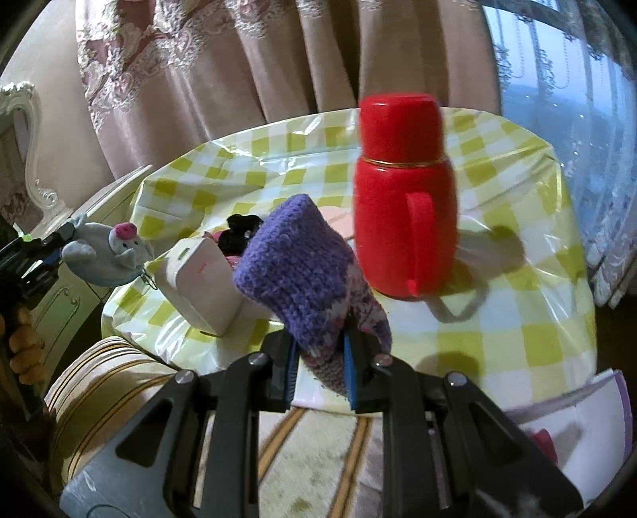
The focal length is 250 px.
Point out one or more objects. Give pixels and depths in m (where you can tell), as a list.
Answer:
- white box (203, 287): 0.267 m
- checked tablecloth (498, 339): 0.213 m
- red flask (402, 195): 0.213 m
- striped cushion (104, 387)

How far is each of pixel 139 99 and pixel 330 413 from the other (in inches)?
38.98

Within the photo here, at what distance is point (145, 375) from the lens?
224 millimetres

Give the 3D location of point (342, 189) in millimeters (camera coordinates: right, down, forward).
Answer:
(49, -144, 557)

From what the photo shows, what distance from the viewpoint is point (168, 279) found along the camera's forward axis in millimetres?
238

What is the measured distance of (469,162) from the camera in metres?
0.38

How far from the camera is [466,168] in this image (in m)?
0.38

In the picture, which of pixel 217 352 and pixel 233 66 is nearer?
pixel 217 352

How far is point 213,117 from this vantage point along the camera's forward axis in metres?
0.64

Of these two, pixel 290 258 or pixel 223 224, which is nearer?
pixel 290 258

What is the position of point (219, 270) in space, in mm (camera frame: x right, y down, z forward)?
(-131, 24, 296)

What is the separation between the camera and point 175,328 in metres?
0.32

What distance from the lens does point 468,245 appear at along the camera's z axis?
13.22 inches

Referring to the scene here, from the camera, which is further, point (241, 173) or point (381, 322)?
point (241, 173)

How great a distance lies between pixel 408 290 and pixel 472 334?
0.10m

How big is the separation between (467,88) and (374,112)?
48.1 centimetres

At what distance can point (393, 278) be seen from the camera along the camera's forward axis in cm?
27.4

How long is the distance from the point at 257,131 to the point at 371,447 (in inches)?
29.68
